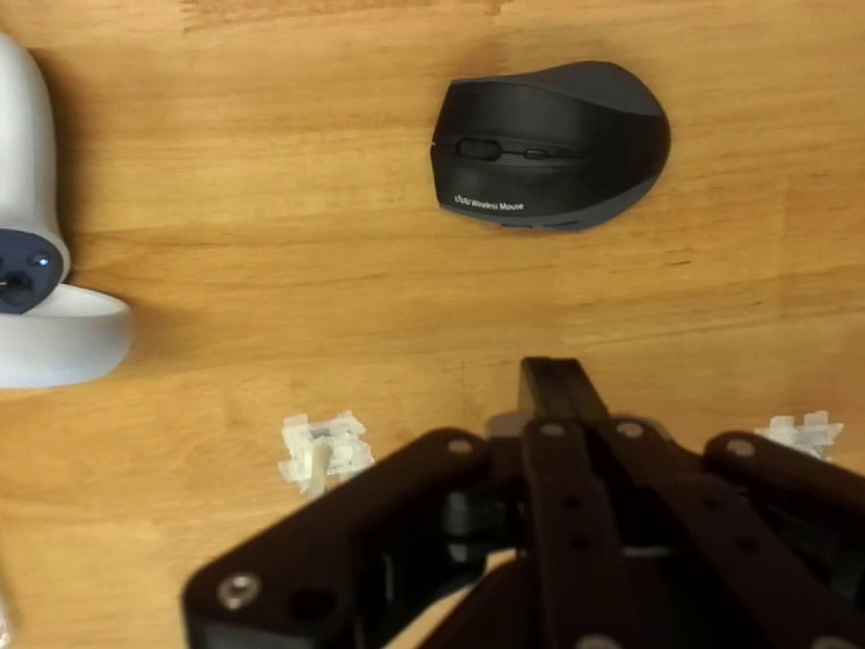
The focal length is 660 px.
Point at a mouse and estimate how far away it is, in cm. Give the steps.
Pixel: (550, 136)
Edge pixels: (433, 167), (669, 132)
Apparent span = √((669 - 433)² + (167 - 132)²) = 239 px
Actual span ≈ 10.0 cm
Distance from the camera = focal length × actual span / apparent span = 660 × 10.0 / 239 = 27.6 cm
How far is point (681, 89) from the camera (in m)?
0.29
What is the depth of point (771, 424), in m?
0.35
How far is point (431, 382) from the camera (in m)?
0.34
